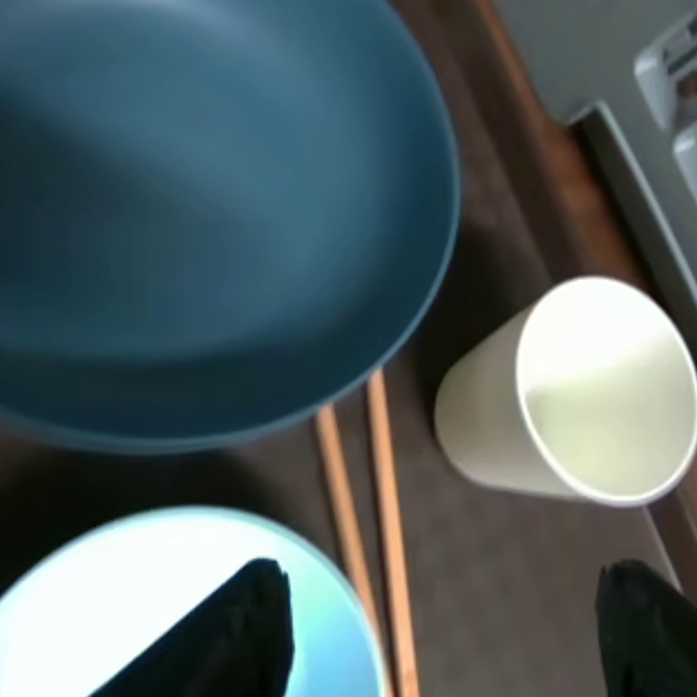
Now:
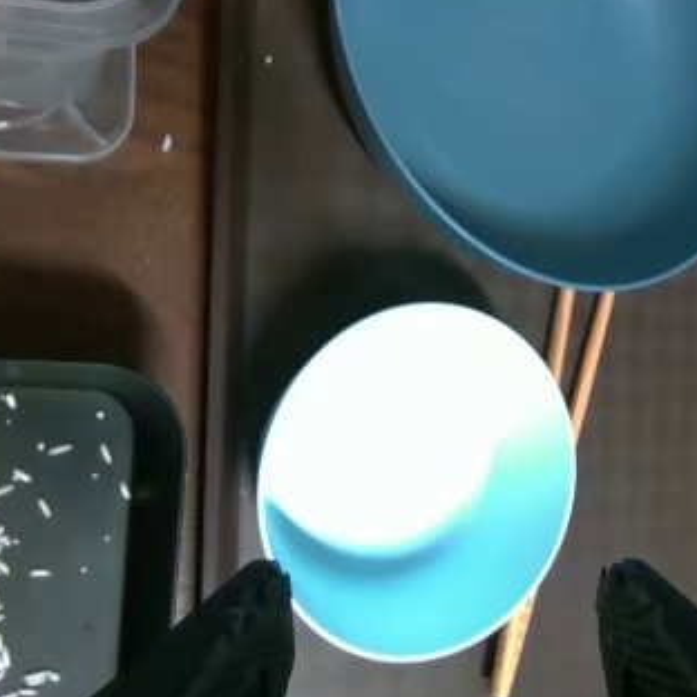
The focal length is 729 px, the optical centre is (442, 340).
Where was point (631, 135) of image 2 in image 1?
[327, 194]
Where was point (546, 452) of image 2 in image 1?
[337, 611]
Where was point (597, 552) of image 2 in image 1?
[489, 653]
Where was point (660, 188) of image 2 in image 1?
[374, 242]
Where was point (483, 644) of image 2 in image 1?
out of view
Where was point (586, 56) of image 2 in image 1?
[241, 133]
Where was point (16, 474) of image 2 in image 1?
out of view
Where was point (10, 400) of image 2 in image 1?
out of view
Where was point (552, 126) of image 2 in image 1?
[230, 226]
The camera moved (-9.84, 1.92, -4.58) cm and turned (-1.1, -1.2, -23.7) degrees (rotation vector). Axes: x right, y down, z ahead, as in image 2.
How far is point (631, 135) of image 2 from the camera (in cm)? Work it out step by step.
In image 1: (327, 194)
Lens distortion: small
With the camera's turn undone = (327, 194) rotated by (1.1, 1.2, 23.7) degrees = (413, 149)
Shift in x = 413 - 631 = -218 px
Pixels from centre = 413 - 442 = -29 px
Depth = (focal length * move right - pixels from centre * move ahead) / shift = (729 * (-9.84) - (-29) * (-4.58)) / (-218) = (-7173.36 - 132.82) / (-218) = -7306.18 / (-218) = 33.5 cm
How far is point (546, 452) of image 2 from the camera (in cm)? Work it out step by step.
In image 1: (337, 611)
Lens distortion: small
With the camera's turn undone = (337, 611) rotated by (1.1, 1.2, 23.7) degrees = (257, 533)
Shift in x = 257 - 546 = -289 px
Pixels from centre = 257 - 442 = -185 px
Depth = (focal length * move right - pixels from centre * move ahead) / shift = (729 * (-9.84) - (-185) * (-4.58)) / (-289) = (-7173.36 - 847.3) / (-289) = -8020.66 / (-289) = 27.8 cm
